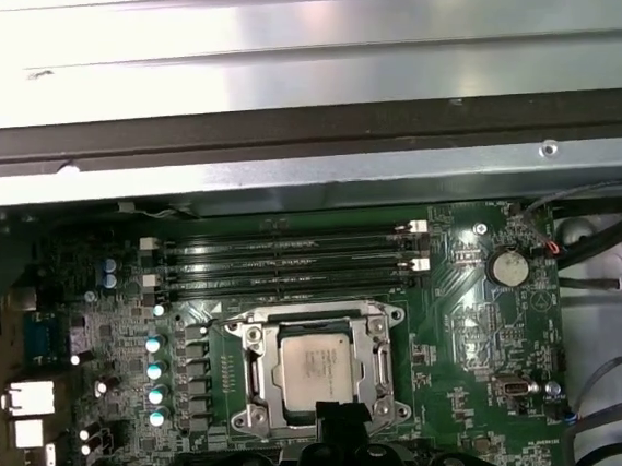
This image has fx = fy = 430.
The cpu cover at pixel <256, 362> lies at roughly 24.3 cm from the camera.
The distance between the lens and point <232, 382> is 24.7 cm.
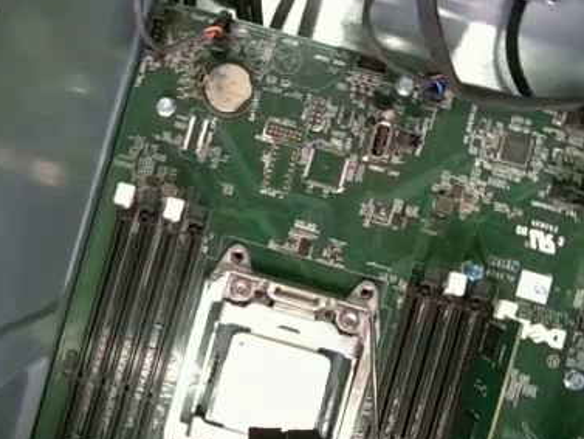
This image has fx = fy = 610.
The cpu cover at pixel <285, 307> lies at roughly 25.3 cm from the camera.
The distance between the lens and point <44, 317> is 23.1 cm.
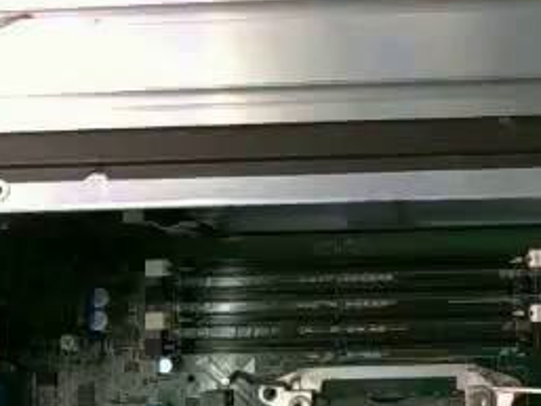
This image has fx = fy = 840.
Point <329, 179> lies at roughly 18.7 cm from the camera.
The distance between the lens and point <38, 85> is 39.6 cm.
